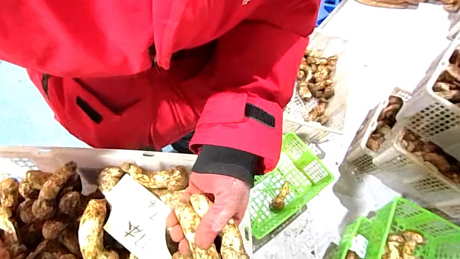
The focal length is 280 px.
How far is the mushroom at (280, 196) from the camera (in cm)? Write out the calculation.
Opposite edges: (289, 183), (271, 210)
True size: about 11.0 cm
Size in the image = sqrt((289 - 271)^2 + (210 - 183)^2) = 32 px
Distance from the camera = focal length * true size / size in the image = 280 * 11.0 / 32 = 96.2 cm
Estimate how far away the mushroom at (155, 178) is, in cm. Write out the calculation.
Opposite edges: (121, 169), (188, 173)
True size: about 10.3 cm
Size in the image = sqrt((188 - 121)^2 + (173 - 169)^2) = 67 px
Distance from the camera = focal length * true size / size in the image = 280 * 10.3 / 67 = 43.0 cm
